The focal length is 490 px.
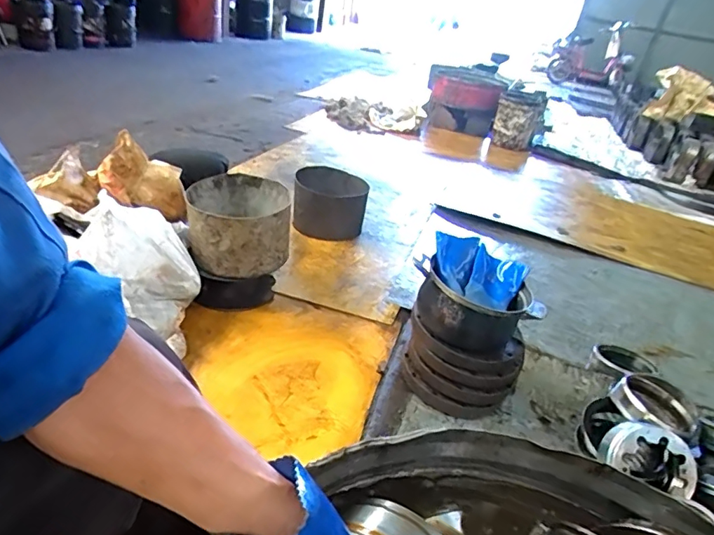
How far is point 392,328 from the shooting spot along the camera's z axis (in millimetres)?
1426

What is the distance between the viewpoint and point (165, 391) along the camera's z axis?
13.92 inches

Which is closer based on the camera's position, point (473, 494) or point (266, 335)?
point (473, 494)

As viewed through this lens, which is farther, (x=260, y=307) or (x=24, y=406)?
(x=260, y=307)

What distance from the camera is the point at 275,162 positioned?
2435 mm

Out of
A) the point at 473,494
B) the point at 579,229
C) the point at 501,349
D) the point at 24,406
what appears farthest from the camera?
the point at 579,229

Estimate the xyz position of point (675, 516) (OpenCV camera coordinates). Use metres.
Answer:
(0.317, 0.248, 0.495)

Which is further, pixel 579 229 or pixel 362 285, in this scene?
pixel 579 229

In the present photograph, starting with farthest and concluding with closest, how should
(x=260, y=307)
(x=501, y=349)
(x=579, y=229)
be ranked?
(x=579, y=229) > (x=260, y=307) > (x=501, y=349)

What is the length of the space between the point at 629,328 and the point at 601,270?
13.89 inches

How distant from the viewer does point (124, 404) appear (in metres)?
0.334

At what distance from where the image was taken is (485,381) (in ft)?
3.569

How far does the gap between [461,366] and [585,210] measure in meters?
1.727

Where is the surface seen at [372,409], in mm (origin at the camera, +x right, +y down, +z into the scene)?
(34, 322, 1116)

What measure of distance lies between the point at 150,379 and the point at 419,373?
0.861 m

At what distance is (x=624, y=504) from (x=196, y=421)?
17.84 inches

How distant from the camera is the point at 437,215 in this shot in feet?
6.995

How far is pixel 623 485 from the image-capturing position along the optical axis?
518 mm

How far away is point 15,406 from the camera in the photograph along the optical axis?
0.304 meters

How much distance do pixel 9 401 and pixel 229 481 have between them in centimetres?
15.3

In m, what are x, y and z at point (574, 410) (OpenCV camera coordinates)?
(0.521, 0.343, 1.191)

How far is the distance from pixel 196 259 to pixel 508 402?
880mm

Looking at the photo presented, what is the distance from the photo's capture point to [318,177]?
178.5cm
